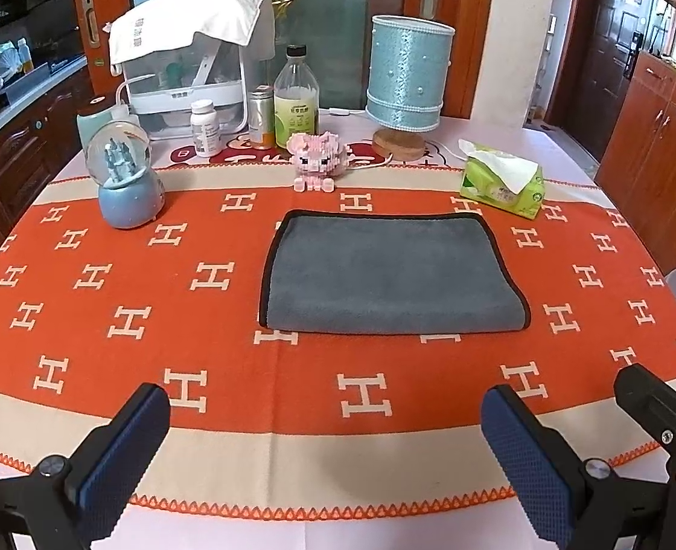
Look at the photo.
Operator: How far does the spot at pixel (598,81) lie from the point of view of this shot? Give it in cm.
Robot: 223.2 centimetres
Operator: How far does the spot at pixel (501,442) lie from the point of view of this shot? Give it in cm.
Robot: 9.6 centimetres
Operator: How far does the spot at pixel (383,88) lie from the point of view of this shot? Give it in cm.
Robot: 55.1 centimetres
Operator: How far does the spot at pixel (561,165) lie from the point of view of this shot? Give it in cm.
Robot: 70.5 centimetres
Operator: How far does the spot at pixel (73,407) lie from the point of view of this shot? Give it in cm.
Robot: 29.8 centimetres
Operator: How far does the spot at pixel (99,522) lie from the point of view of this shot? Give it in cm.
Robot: 5.9 centimetres
